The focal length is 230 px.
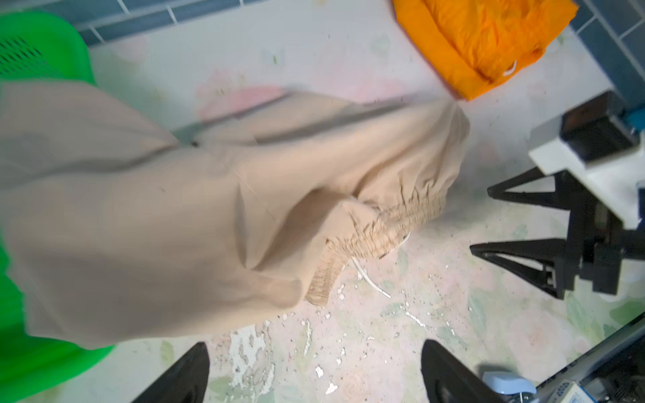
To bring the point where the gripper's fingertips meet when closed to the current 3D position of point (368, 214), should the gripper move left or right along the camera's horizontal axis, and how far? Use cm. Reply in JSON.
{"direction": "right", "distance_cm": 7.3}

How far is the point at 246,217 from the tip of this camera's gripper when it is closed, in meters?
0.205

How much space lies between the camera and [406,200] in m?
0.325

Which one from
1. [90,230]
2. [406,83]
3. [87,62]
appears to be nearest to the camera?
[90,230]

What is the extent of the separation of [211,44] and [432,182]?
1.432ft

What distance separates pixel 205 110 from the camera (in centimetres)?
37.4

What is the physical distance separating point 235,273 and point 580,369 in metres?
0.505

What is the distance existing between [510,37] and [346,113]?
11.83 inches

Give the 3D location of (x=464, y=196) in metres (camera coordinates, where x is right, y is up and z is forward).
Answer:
(0.254, 0.035, 0.382)

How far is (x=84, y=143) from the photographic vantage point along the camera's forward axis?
9.63 inches

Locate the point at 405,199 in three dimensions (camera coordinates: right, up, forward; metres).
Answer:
(0.130, 0.025, 0.324)

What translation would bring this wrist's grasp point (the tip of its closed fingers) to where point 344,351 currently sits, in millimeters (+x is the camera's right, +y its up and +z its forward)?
(43, -119, 218)

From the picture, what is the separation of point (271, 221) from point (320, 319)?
0.145 meters

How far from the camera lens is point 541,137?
181 mm

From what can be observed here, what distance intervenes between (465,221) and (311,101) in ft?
1.024

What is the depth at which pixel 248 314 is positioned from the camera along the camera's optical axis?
268 mm

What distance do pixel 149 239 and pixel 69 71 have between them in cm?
24.5

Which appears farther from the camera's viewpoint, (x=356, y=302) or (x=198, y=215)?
(x=356, y=302)

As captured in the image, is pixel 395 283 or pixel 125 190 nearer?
pixel 125 190

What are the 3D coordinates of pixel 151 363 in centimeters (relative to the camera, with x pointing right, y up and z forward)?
(-20.8, -17.2, 28.8)

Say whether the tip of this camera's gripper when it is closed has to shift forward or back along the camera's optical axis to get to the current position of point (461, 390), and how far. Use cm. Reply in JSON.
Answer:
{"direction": "back", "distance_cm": 2.8}

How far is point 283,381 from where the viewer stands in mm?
298

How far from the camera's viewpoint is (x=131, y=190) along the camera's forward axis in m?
0.232

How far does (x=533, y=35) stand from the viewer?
1.254 ft

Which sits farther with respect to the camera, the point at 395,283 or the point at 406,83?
the point at 406,83

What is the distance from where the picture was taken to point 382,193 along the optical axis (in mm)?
319

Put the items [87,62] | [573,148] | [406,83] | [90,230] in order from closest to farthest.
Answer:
[573,148], [90,230], [87,62], [406,83]
